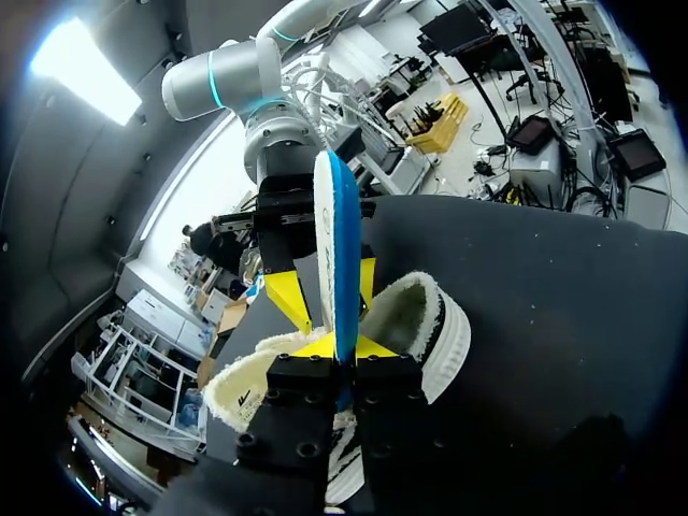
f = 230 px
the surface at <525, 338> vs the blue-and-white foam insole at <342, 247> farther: The surface at <525, 338>.
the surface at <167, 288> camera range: 358.5 centimeters.
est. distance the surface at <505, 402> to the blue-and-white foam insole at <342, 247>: 13.9 centimeters.
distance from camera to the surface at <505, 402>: 9.1 centimeters.
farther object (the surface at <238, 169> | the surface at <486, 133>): The surface at <238, 169>.
